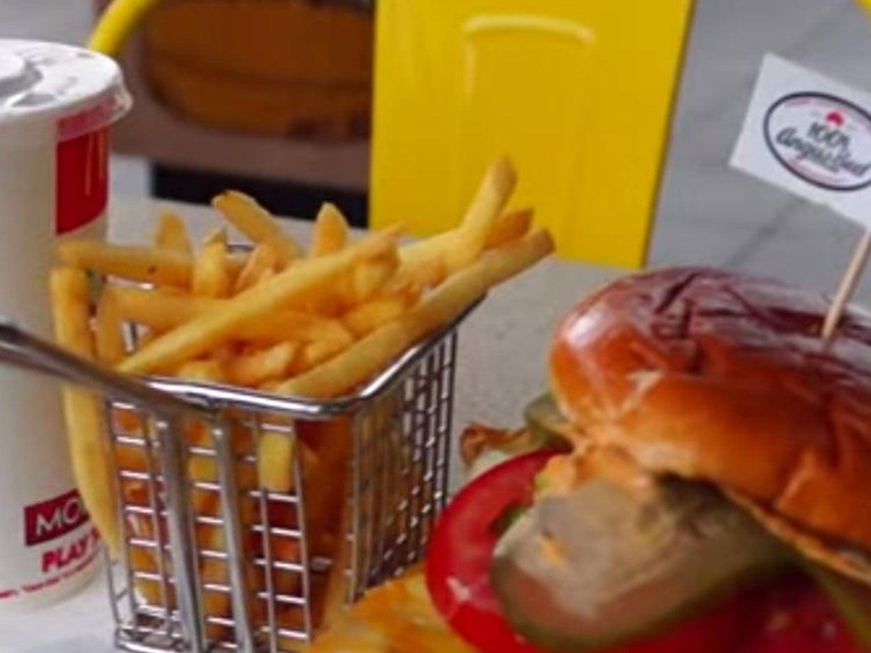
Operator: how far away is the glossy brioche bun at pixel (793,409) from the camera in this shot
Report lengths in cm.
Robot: 57.8 cm
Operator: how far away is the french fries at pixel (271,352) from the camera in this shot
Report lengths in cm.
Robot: 64.3 cm
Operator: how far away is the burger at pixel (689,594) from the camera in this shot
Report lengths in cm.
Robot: 57.6 cm
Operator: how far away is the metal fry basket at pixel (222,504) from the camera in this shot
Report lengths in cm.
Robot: 65.6 cm
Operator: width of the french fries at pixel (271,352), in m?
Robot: 0.125 m
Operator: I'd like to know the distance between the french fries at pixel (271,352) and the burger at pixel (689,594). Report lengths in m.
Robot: 0.121 m
